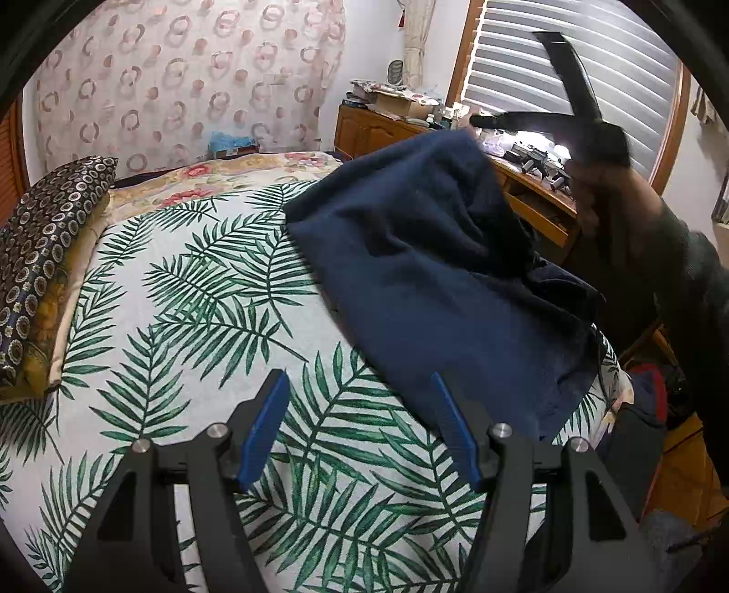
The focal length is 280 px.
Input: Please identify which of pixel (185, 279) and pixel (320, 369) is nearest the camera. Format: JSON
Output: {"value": "pixel (320, 369)"}
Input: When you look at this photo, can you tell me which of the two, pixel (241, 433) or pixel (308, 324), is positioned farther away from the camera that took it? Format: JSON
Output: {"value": "pixel (308, 324)"}
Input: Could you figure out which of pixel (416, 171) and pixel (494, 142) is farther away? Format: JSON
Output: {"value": "pixel (494, 142)"}
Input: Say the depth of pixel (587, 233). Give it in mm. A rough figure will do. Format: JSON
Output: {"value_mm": 193}
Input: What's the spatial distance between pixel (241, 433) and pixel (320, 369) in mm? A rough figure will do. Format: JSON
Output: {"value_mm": 107}
